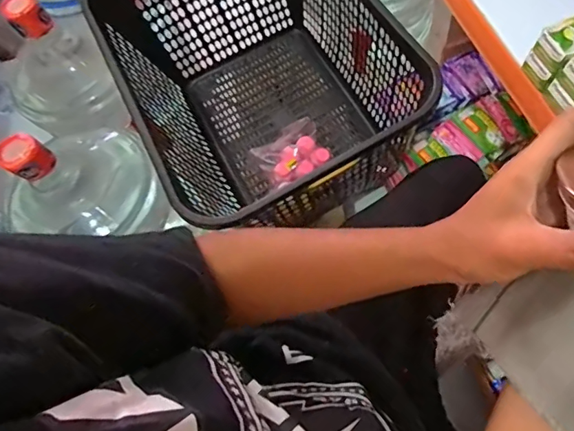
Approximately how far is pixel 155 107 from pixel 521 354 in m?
0.742

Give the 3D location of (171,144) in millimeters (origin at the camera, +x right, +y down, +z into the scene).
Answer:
(-185, -122, 796)

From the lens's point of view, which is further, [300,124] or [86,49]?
[86,49]

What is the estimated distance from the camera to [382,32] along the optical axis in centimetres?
73.9

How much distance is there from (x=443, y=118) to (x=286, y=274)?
28.84 inches

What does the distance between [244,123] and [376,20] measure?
384 millimetres

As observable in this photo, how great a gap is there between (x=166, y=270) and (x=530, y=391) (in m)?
0.228

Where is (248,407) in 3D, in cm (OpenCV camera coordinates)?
(-1.8, 10.4, 27.9)

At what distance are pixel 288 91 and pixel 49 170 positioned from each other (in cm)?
48.9

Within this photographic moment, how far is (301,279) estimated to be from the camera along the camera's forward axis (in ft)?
1.174

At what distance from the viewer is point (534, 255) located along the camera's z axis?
231 mm

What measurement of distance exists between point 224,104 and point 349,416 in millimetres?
793

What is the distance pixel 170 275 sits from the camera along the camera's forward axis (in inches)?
12.30

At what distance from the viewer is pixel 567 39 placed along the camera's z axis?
1.438 feet

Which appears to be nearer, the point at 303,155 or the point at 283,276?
the point at 283,276

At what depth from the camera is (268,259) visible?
357 millimetres

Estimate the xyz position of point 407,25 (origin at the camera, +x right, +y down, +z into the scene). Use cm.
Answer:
(26.5, -42.1, 94.4)

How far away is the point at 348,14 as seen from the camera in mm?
838

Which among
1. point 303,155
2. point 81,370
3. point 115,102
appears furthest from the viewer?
point 115,102

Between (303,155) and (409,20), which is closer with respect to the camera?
(303,155)

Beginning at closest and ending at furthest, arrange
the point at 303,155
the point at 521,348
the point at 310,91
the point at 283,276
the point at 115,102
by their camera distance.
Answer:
the point at 521,348, the point at 283,276, the point at 303,155, the point at 115,102, the point at 310,91

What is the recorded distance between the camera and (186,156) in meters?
0.847

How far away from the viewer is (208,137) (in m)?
1.019
